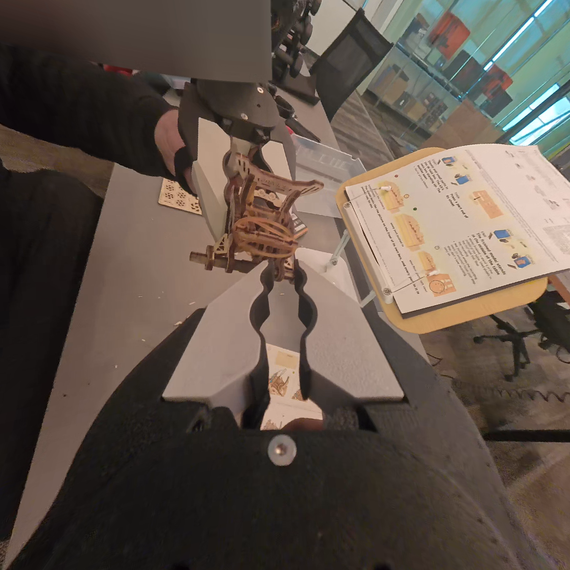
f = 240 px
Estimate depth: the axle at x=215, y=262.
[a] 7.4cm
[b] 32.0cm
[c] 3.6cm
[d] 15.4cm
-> d
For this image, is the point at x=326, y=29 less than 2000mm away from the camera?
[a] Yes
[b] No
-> b
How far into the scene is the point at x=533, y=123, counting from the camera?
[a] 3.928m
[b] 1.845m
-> a
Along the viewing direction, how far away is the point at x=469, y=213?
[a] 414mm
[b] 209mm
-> a
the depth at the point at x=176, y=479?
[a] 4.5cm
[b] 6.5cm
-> a
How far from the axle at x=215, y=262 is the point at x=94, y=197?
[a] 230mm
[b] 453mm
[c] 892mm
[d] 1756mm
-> b
